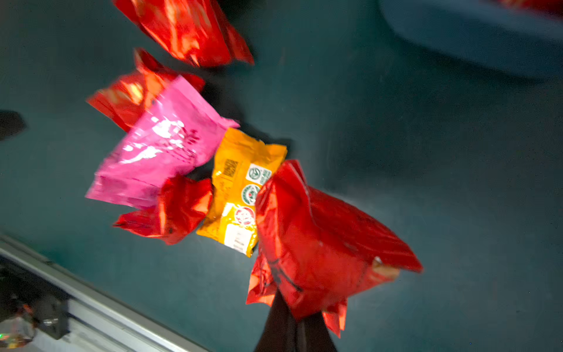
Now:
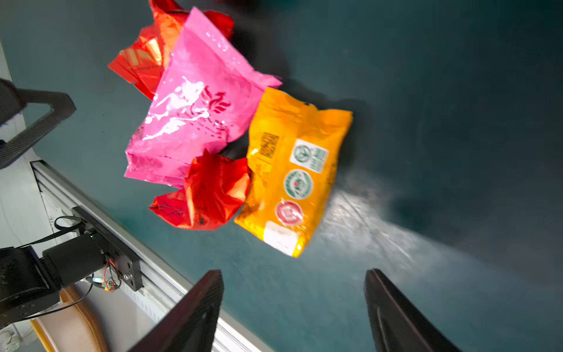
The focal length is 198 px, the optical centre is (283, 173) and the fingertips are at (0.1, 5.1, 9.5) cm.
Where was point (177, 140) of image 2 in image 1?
[151, 164]
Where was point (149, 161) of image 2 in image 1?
[116, 183]
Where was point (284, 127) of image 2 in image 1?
[242, 155]
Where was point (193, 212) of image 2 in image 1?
[165, 222]
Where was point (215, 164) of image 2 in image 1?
[182, 184]
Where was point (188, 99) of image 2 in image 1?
[167, 133]
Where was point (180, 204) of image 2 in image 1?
[146, 220]
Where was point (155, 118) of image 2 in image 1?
[135, 146]
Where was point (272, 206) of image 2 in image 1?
[233, 212]
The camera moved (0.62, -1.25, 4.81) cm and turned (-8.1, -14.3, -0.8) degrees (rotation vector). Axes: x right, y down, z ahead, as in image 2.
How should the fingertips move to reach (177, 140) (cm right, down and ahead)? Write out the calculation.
Match in image 1: (151, 164)
Lens distortion: small
Without the rotation = (151, 164) rotated by (8.1, 14.3, 0.8) degrees = (212, 137)
Parallax in x = 212 − 177 = 35 px
Pixels from centre = 212 − 283 = -71 px
Depth = (focal length × move right − pixels from centre × move ahead) ÷ parallax = (198 × 0.62 − (-71) × 4.81) ÷ 35 = (122.76 − (-341.51)) ÷ 35 = 464.27 ÷ 35 = 13.3 cm
Right of the camera = (x − centre x) × depth ÷ focal length = (177 − 283) × 13.3 ÷ 198 = -7.1 cm
Down from the camera = (y − centre y) × depth ÷ focal length = (140 − 173) × 13.3 ÷ 198 = -2.2 cm
Offset = (right, down, depth) − fingertips = (-7.1, -2.2, 13.3) − (0.1, 5.1, 9.5) = (-7.2, -7.3, 3.8) cm
Would the fingertips close on that exact spot? no
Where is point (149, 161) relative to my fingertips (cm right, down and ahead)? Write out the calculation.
Match in image 1: (116, 183)
Lens distortion: small
Without the rotation = (116, 183) rotated by (8.1, 14.3, 0.8) degrees = (187, 154)
Parallax in x = 187 − 149 = 38 px
Pixels from centre = 187 − 283 = -96 px
Depth = (focal length × move right − pixels from centre × move ahead) ÷ parallax = (198 × 0.62 − (-96) × 4.81) ÷ 38 = (122.76 − (-461.76)) ÷ 38 = 584.52 ÷ 38 = 15.4 cm
Right of the camera = (x − centre x) × depth ÷ focal length = (149 − 283) × 15.4 ÷ 198 = -10.4 cm
Down from the camera = (y − centre y) × depth ÷ focal length = (161 − 173) × 15.4 ÷ 198 = -0.9 cm
Offset = (right, down, depth) − fingertips = (-10.4, -0.9, 15.4) − (0.1, 5.1, 9.5) = (-10.5, -6.0, 5.9) cm
Would the fingertips close on that exact spot? no
